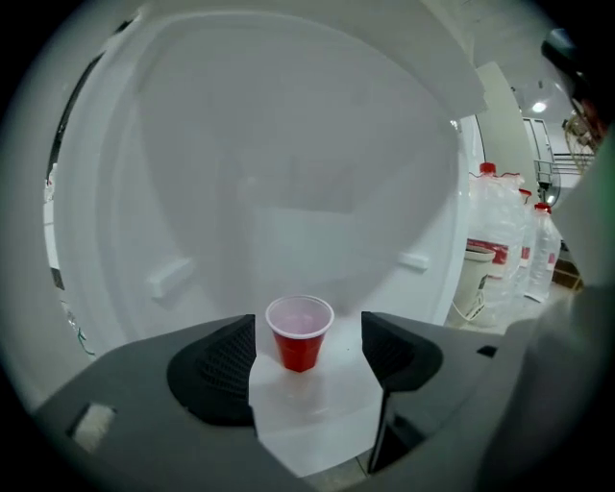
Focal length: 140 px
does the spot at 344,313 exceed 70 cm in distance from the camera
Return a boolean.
false
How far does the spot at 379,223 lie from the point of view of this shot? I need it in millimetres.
approx. 296 mm
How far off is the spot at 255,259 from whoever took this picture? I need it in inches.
approx. 12.5 in
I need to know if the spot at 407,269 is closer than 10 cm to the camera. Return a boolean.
false
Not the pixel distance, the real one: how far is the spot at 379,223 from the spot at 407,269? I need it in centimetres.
approx. 12.6 cm
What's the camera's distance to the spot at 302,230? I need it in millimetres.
approx. 310 mm
